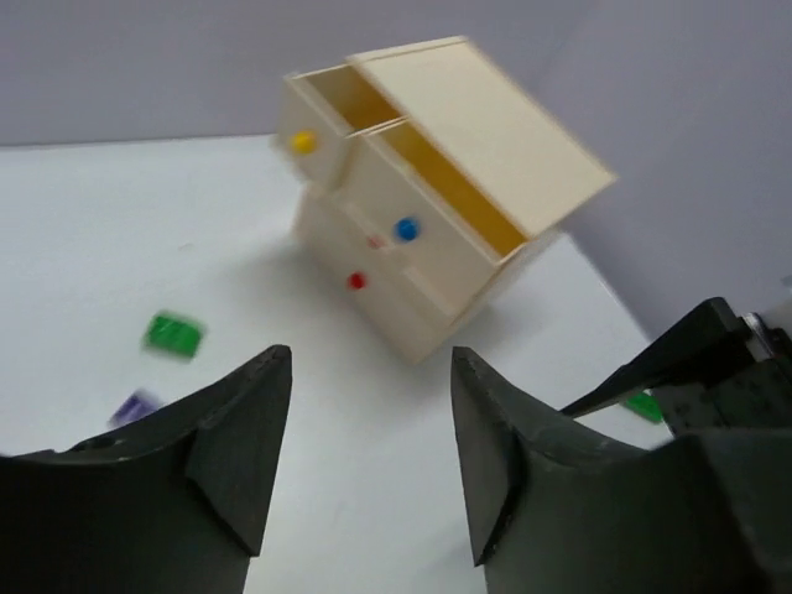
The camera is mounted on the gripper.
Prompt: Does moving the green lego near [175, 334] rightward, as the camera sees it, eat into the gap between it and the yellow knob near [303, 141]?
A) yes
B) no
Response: A)

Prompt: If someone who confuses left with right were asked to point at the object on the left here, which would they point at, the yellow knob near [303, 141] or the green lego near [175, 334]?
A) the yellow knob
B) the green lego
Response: A)

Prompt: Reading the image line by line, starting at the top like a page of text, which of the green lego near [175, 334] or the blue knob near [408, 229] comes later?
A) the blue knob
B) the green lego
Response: B)

